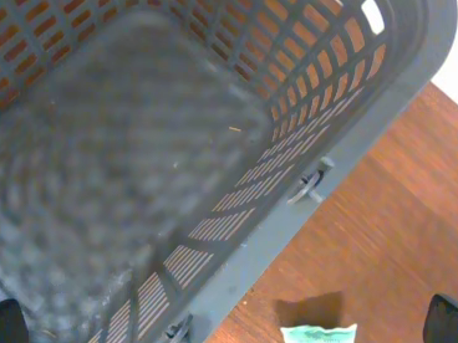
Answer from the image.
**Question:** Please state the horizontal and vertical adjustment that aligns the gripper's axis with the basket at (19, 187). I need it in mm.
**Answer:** You'd move 222 millimeters to the left and 122 millimeters down.

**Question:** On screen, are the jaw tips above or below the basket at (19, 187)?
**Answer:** The jaw tips appear below the basket at (19, 187) in the photo.

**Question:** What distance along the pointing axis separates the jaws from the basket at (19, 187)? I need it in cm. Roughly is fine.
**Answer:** 30 centimeters ahead.

